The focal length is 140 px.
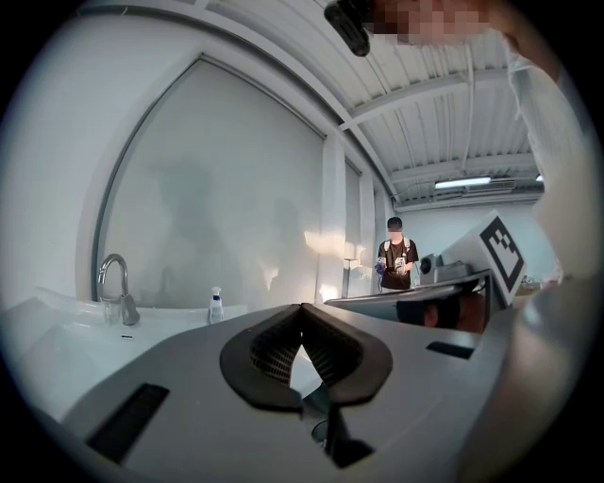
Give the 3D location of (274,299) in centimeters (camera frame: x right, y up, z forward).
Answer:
(-18.2, -43.4, 94.2)

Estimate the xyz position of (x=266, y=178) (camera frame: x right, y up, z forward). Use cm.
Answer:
(-23.6, 41.4, 94.5)

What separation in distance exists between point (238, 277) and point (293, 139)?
1227 mm

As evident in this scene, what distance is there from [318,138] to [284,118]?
0.506 meters

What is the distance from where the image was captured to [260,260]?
35.08 inches

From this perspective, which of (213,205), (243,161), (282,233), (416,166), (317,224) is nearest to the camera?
(213,205)

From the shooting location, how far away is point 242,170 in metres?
0.815

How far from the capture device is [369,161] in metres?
2.078

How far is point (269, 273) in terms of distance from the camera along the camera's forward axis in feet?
3.051

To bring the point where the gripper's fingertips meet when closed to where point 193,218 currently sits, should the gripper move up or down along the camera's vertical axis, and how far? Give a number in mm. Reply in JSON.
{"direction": "up", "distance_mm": 151}

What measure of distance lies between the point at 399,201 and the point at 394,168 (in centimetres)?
108.5

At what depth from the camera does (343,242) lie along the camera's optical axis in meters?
1.333

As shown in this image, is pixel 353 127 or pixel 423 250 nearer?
pixel 353 127

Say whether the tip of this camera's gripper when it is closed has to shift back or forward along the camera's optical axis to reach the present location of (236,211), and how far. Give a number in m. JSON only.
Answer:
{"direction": "forward", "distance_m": 0.679}

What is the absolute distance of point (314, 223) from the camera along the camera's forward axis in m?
1.298

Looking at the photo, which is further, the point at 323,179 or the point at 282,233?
the point at 323,179

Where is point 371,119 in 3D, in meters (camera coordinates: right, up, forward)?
(0.912, 1.521, 1.405)

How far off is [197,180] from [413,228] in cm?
395.5

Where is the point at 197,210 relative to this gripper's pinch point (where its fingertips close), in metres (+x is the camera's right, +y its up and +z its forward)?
(-0.533, 0.191, 0.525)

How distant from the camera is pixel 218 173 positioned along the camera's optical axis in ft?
2.328

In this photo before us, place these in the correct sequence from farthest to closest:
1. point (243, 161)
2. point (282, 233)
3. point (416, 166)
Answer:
1. point (416, 166)
2. point (282, 233)
3. point (243, 161)

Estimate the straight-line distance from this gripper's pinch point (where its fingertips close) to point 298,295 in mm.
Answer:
1086

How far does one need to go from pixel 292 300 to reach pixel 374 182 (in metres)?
2.483

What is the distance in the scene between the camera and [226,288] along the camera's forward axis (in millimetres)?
719

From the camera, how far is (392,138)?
1.619m

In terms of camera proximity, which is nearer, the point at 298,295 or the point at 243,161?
the point at 243,161

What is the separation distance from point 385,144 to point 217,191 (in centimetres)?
238.1
